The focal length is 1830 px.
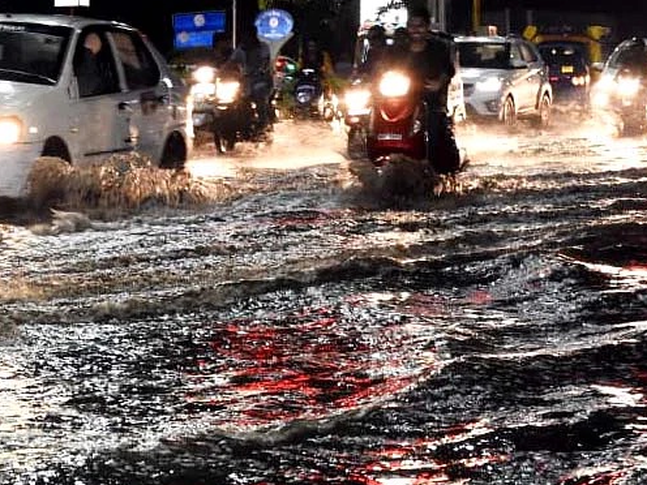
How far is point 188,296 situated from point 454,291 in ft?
4.70

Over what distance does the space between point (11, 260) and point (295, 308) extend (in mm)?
2509

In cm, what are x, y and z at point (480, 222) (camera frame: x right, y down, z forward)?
(114, -15, 1319)

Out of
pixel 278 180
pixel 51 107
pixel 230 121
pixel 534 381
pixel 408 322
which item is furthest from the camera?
pixel 230 121

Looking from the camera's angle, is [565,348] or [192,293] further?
[192,293]

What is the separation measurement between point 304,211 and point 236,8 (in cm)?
4315

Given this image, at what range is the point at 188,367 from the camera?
7.59 m

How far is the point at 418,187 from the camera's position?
49.0ft

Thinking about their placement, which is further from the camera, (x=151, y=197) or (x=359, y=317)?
(x=151, y=197)

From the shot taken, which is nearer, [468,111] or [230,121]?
[230,121]

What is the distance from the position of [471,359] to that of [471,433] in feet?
4.46

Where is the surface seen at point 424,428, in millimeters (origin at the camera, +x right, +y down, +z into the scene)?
(353, 650, 6386)

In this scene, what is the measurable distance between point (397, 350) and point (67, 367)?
1.43 metres

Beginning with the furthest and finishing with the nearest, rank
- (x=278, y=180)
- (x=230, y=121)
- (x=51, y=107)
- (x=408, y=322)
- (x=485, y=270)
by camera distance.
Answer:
(x=230, y=121), (x=278, y=180), (x=51, y=107), (x=485, y=270), (x=408, y=322)

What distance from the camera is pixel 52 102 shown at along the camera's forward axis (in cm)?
1330

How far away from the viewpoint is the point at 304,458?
235 inches

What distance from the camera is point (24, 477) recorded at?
558 centimetres

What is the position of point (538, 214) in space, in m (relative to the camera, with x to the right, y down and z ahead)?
(1.61, -0.21, 13.73)

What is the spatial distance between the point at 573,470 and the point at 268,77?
18553 millimetres

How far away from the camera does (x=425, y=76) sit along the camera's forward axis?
52.1ft

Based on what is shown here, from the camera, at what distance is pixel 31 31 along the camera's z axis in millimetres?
14192

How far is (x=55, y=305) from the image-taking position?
912 centimetres

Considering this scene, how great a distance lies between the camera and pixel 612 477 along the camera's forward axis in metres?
5.56
